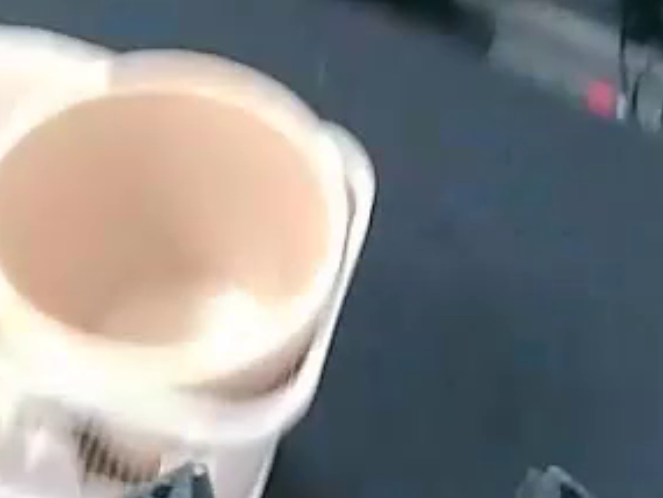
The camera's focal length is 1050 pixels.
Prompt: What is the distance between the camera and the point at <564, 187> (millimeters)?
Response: It's roughly 419 mm from the lens.

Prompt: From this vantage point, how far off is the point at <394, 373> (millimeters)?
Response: That's 375 mm.

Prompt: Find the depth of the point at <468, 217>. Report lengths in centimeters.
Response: Looks like 40.7 cm.

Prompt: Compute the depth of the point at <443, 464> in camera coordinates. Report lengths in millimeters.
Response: It's 362 mm away.

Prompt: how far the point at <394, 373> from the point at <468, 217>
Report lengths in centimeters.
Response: Straight line: 7.1 cm.

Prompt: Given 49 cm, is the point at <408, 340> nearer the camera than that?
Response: yes

